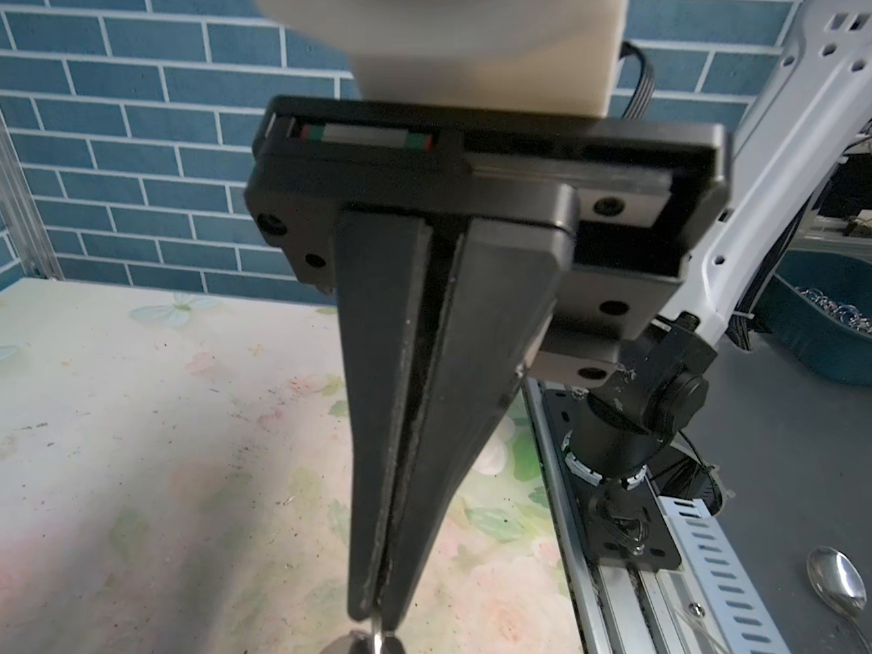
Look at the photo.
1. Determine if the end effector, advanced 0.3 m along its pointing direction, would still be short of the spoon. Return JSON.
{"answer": false}
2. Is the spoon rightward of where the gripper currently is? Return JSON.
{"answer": true}
